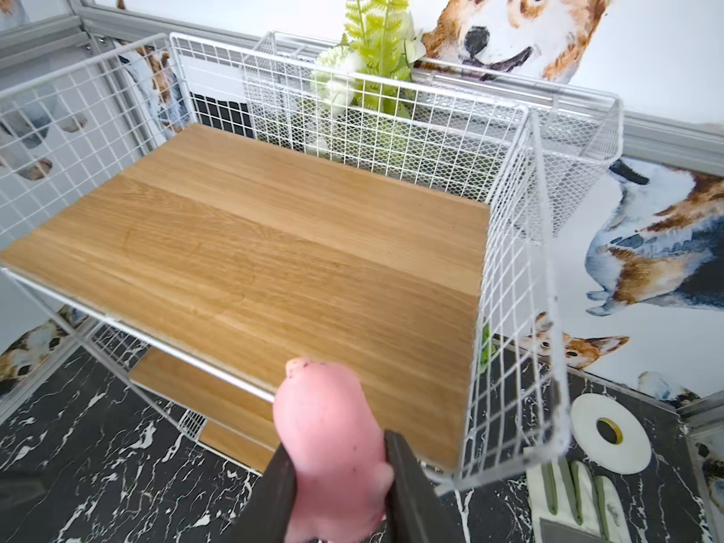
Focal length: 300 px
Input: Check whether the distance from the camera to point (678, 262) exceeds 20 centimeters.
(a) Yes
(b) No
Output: (a)
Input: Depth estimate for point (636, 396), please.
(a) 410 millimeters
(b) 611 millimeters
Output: (b)
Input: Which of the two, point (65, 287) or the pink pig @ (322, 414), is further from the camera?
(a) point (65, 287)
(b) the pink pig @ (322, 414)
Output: (a)
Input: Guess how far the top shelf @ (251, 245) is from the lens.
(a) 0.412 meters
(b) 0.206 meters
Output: (b)
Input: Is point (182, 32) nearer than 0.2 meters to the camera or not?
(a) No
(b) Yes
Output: (a)
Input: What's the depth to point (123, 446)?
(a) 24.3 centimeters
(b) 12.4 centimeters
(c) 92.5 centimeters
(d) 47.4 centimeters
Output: (d)
